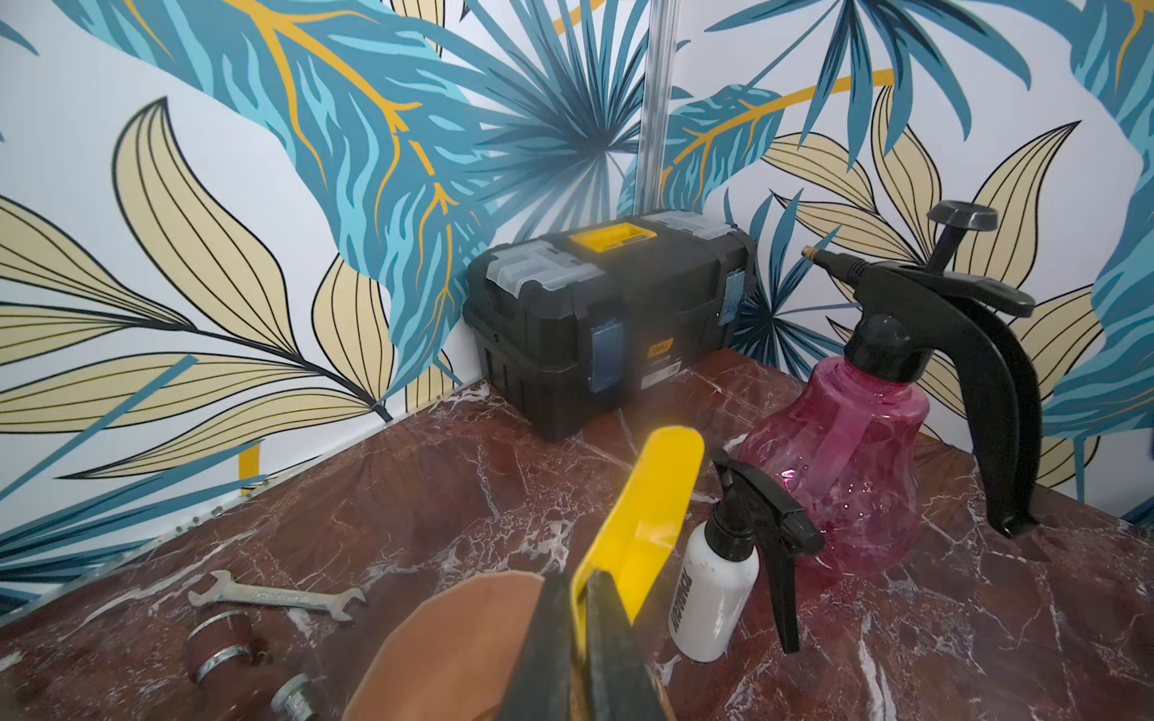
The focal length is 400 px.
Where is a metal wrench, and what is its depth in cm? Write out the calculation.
Location: (274, 596)
Edges: (208, 588), (350, 602)
Span in the image = sqrt((350 - 208)^2 + (602 - 588)^2) = 143 px
Physical span: about 12.6 cm
Depth = focal length * physical span / span in the image = 400 * 12.6 / 143 = 35.2 cm
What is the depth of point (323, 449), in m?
0.50
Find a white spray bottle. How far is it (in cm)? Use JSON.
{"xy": [719, 599], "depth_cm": 27.8}
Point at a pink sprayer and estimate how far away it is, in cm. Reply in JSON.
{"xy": [854, 467], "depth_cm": 32.3}
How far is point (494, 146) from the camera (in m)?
0.53
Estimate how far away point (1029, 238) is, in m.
0.45
